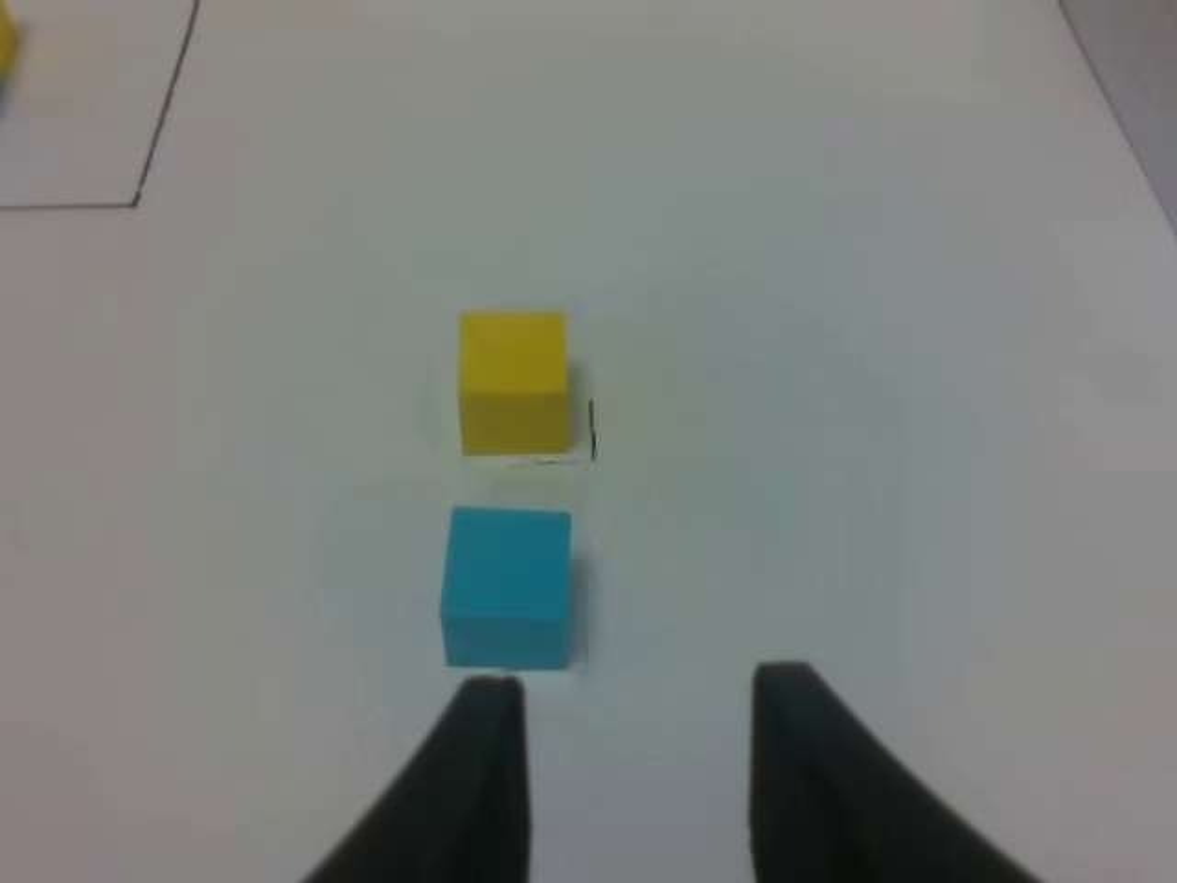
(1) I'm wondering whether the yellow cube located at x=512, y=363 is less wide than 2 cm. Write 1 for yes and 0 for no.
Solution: 0
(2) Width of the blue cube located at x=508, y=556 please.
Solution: Around 4.1 cm across.
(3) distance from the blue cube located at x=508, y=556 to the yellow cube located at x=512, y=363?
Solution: Looks like 8.3 cm.
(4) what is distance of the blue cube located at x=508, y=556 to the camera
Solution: That's 37.0 cm.
